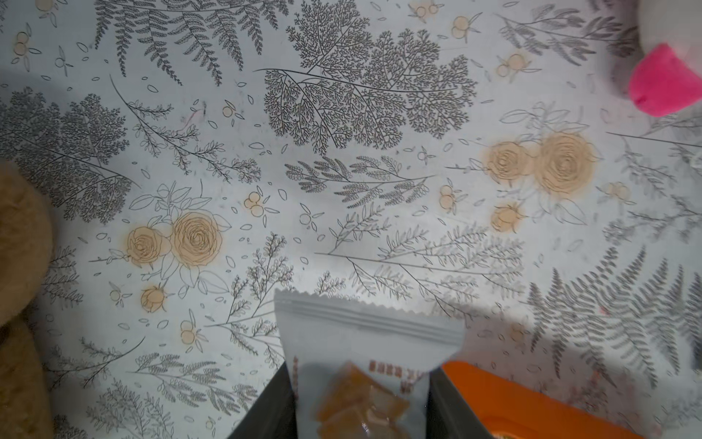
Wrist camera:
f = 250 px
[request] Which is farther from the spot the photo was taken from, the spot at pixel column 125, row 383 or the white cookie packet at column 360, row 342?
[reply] the spot at pixel column 125, row 383
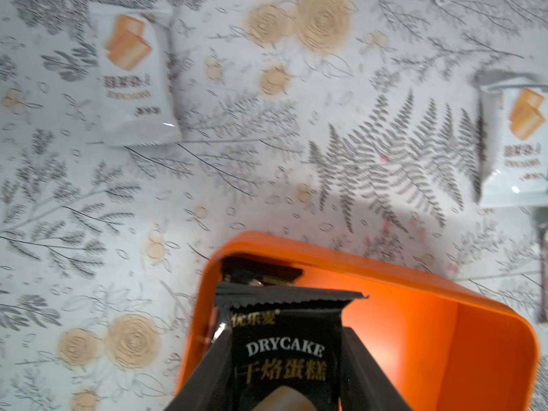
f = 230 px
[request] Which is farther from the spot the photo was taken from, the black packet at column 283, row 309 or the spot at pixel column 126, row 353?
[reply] the spot at pixel column 126, row 353
